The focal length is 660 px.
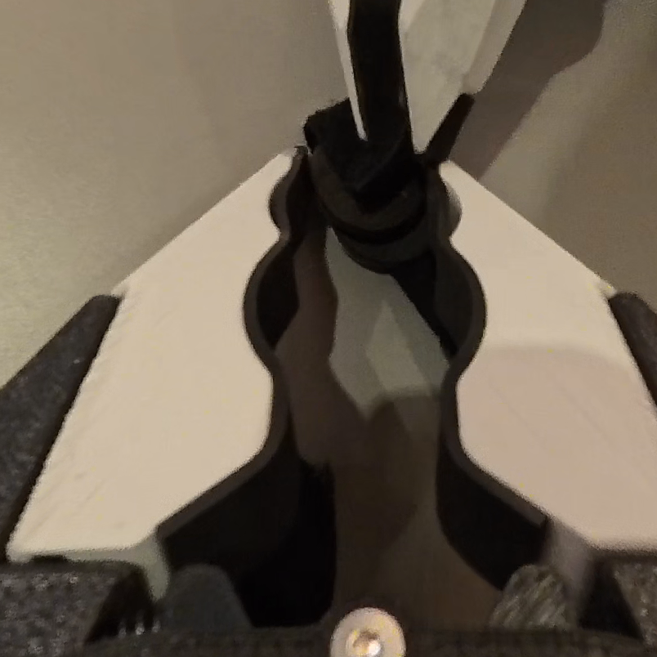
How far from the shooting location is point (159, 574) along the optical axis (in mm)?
70

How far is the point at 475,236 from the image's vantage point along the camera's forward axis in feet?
0.34

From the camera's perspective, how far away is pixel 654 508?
2.67 inches

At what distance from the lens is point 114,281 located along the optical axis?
0.14 m

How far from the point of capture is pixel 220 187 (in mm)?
150
